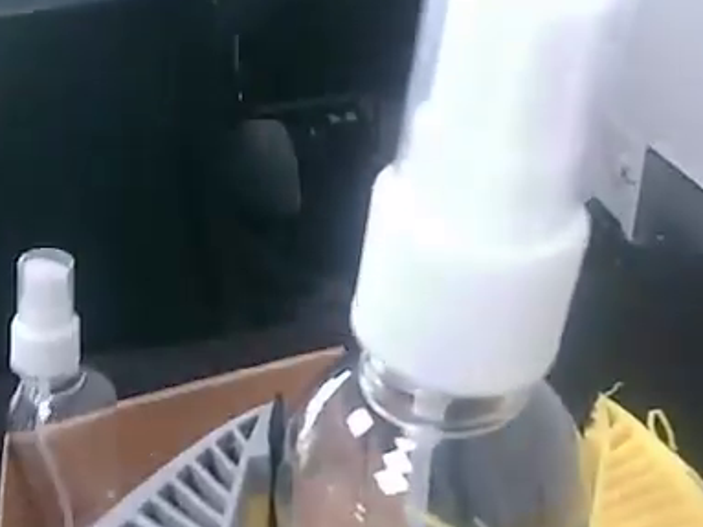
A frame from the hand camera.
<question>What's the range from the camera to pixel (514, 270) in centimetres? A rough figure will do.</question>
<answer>9</answer>
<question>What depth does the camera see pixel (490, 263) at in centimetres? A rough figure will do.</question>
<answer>9</answer>
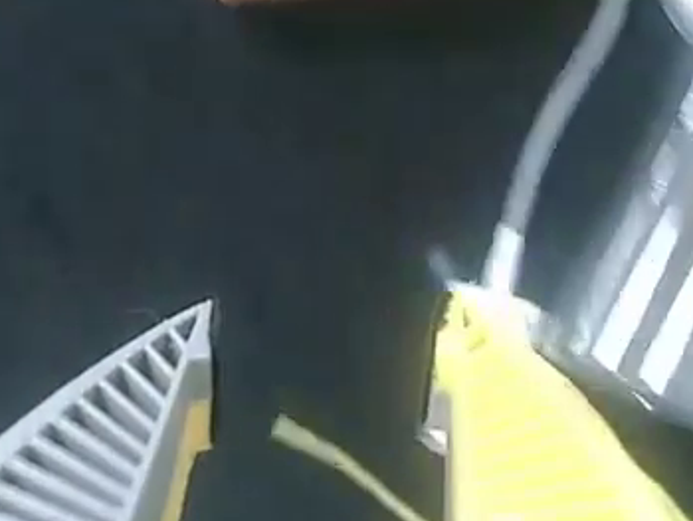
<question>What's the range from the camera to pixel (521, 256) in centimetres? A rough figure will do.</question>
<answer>25</answer>
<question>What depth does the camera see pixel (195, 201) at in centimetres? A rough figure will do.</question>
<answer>28</answer>
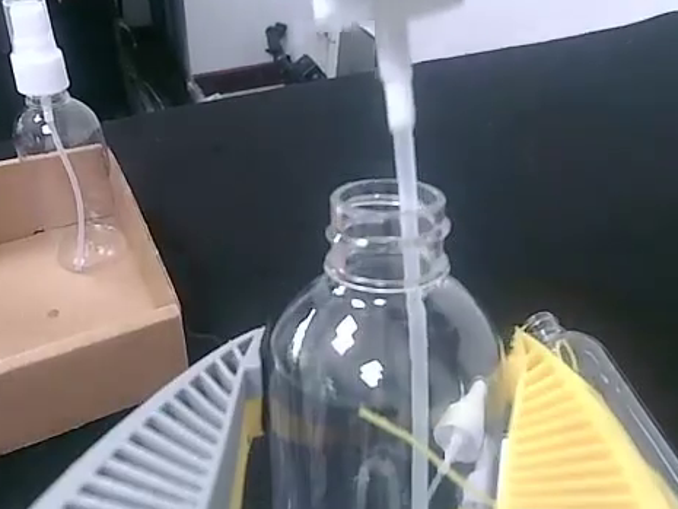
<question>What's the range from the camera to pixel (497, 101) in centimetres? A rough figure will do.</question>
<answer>58</answer>
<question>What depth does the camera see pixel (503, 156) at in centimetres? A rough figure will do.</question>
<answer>51</answer>
